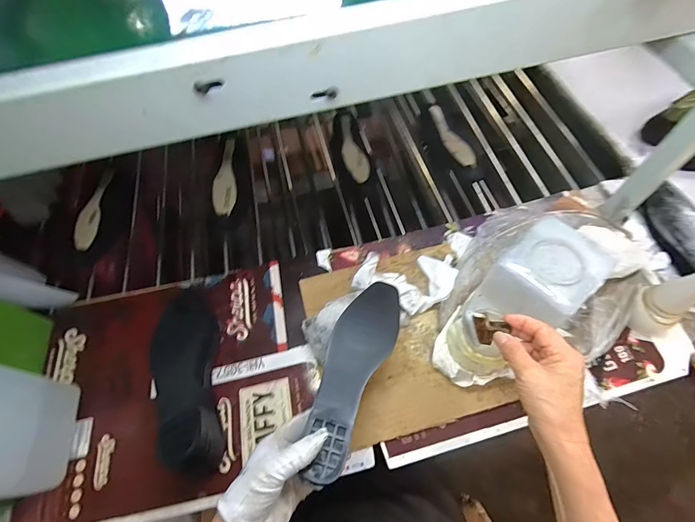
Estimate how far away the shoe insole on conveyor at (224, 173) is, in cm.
68.1
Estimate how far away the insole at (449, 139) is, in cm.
69.3
